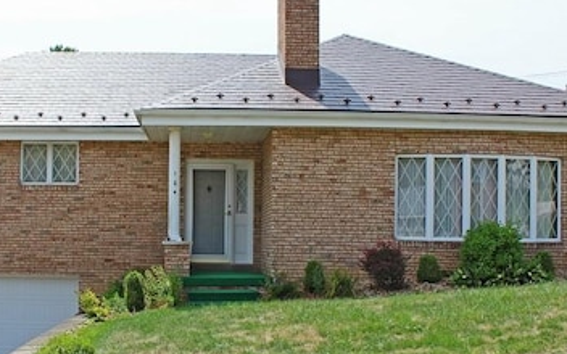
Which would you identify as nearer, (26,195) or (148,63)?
(26,195)

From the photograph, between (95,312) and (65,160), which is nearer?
(95,312)

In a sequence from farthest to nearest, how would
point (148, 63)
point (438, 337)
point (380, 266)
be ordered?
1. point (148, 63)
2. point (380, 266)
3. point (438, 337)

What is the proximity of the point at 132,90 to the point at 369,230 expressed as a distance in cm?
653

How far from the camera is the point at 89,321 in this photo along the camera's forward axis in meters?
13.2

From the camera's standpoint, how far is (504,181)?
1607cm

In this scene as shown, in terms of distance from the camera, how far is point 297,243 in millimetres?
15325

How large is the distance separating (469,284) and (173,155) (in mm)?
5686

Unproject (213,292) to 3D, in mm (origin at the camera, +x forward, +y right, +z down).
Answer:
(14977, -1228, 2024)

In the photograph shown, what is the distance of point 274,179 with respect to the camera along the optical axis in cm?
1530

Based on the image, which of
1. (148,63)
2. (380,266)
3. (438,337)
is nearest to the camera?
(438,337)

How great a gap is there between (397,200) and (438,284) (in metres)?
1.69

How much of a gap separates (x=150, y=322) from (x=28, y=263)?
5.91 meters

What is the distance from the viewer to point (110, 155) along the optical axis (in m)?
17.1

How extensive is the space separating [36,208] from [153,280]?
3.80 meters

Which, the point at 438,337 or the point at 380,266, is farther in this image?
the point at 380,266

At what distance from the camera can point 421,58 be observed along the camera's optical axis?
18578 millimetres

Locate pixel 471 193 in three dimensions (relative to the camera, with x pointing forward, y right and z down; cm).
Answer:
(1603, 339, 32)

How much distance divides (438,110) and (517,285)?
3.37 meters

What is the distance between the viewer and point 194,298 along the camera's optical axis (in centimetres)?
1487

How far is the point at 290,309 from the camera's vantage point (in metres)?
11.9

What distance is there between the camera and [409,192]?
15.9 m

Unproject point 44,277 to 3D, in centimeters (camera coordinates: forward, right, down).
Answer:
(1687, -481, 202)
